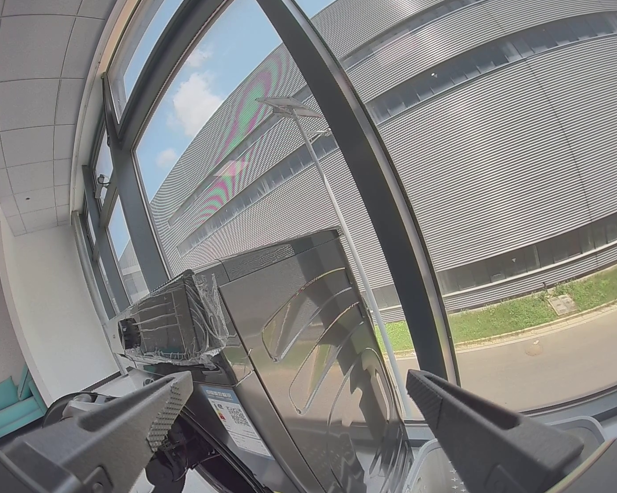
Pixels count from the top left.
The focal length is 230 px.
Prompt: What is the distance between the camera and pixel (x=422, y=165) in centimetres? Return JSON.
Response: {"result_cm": 52.1}

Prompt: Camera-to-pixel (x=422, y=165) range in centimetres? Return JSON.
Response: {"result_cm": 52.1}

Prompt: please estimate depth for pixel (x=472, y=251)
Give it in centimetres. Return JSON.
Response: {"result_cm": 49.8}

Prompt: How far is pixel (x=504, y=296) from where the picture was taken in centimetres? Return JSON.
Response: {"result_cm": 47.7}

